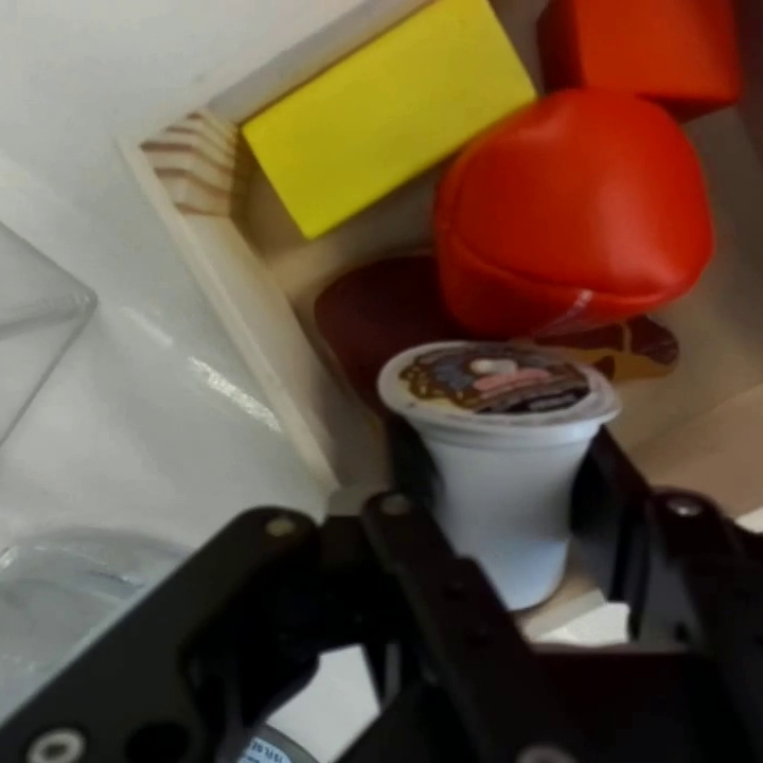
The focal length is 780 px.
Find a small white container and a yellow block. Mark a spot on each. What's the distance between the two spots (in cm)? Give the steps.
Small white container: pixel (507, 406), depth ~ 14.5 cm
Yellow block: pixel (426, 86), depth ~ 16.7 cm
Gap in the image plane ~ 6.9 cm
Depth gap = 16.7 - 14.5 = 2.2 cm
Straight-line distance = sqrt(gap in the image plane**2 + depth gap**2) = sqrt(6.9**2 + 2.2**2) = 7.2 cm
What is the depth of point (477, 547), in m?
0.15
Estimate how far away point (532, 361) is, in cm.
16.0
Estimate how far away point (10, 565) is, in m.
0.23
